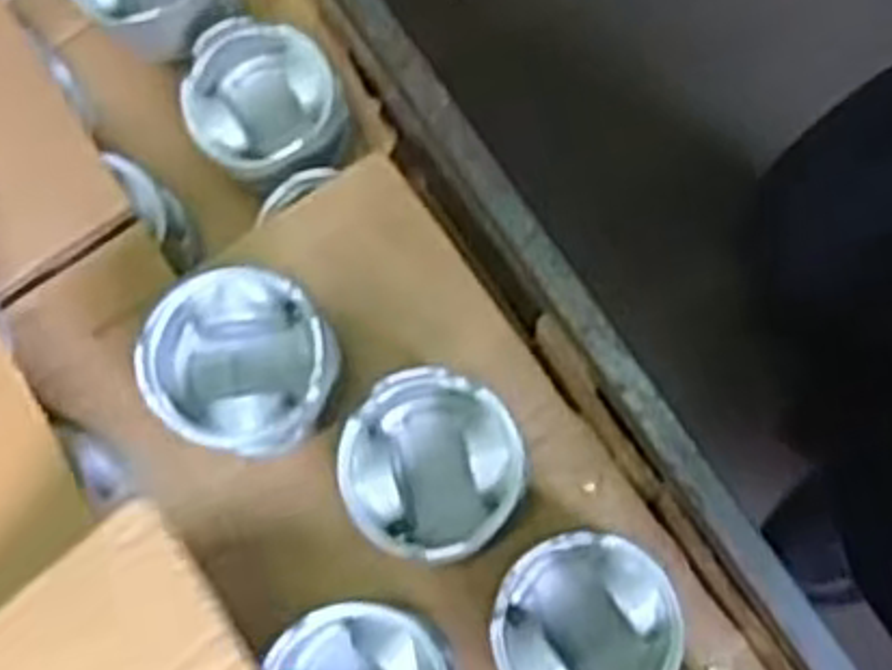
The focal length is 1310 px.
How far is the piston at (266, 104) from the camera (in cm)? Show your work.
Edge pixels: (179, 105), (350, 105)
Actual size ~ 10.8 cm
Apparent size = 350 - 179 = 171 px
Distance from the camera = focal length * actual size / apparent size = 1310 * 10.8 / 171 = 82.7 cm
